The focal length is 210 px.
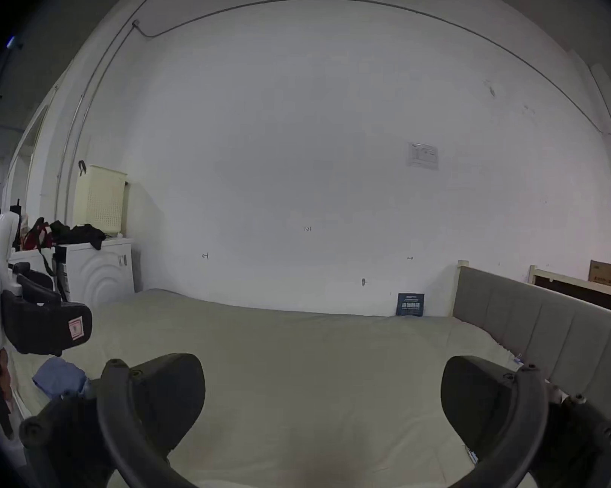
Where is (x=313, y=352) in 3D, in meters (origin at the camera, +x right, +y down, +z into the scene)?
(0.022, 0.399, 0.723)

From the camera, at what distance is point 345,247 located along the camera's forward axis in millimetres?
1193

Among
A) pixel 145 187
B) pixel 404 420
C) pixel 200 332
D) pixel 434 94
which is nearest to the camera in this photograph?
pixel 404 420

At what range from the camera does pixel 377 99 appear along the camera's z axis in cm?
113.0

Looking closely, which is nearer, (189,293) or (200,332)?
(200,332)

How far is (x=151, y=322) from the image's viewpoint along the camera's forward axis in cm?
78.5

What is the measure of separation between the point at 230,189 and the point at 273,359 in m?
0.998

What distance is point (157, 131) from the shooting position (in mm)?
1289

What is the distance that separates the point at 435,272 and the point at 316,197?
2.810 feet

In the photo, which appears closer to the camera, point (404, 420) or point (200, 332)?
point (404, 420)

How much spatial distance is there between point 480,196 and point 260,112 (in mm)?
1555

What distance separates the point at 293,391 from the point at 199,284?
1.036 metres

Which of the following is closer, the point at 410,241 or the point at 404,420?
the point at 404,420

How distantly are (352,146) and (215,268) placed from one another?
1.109 meters

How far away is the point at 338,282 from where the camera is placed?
3.946 ft

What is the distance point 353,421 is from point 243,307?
900mm

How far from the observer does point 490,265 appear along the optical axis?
109.7cm

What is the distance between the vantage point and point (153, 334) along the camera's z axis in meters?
0.690

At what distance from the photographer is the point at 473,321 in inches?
32.15

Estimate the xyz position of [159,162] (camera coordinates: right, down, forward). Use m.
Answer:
(-1.097, -0.608, 1.294)

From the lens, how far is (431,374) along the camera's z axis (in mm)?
531

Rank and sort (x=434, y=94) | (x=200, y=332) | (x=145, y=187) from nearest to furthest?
(x=200, y=332) < (x=434, y=94) < (x=145, y=187)

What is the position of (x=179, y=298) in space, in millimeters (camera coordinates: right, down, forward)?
(-781, 323, 1146)
